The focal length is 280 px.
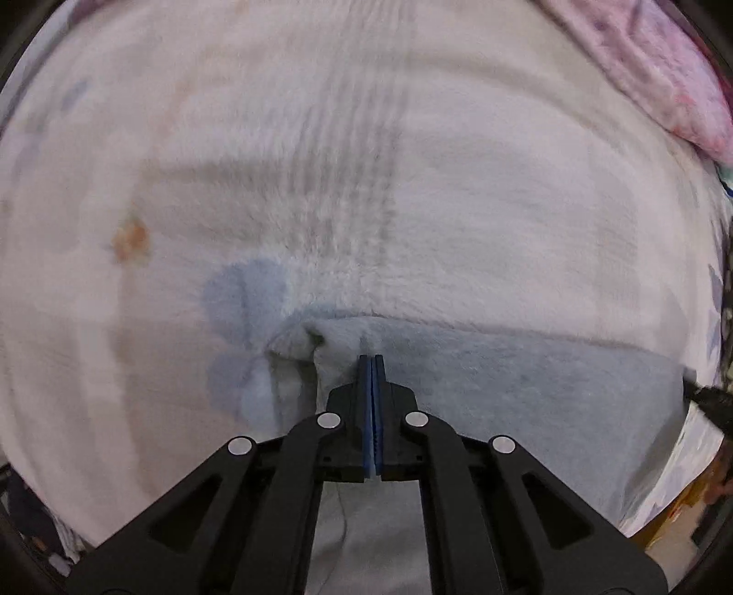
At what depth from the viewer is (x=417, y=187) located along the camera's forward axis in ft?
0.44

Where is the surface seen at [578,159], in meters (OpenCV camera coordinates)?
(0.143, -0.093, 0.136)

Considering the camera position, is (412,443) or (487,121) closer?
(412,443)

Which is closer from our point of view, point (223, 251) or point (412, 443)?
point (412, 443)

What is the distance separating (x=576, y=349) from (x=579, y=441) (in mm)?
73

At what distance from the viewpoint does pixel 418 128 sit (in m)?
0.14

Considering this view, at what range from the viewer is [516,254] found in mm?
135

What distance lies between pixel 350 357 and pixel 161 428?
0.14 meters

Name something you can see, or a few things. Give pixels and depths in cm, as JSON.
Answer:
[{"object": "large white fleece garment", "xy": [412, 206], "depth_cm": 13.2}]

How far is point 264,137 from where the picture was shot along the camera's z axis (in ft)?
0.43

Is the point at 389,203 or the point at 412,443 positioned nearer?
the point at 412,443

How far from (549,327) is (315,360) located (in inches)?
5.08

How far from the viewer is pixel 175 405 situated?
125mm

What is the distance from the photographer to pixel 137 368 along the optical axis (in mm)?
123

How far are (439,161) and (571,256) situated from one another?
9.8 centimetres

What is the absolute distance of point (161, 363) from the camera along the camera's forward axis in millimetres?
124

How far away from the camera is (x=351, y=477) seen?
0.06 m

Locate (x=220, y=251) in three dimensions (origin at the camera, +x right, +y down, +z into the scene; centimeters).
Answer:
(-7.8, -2.2, 12.7)
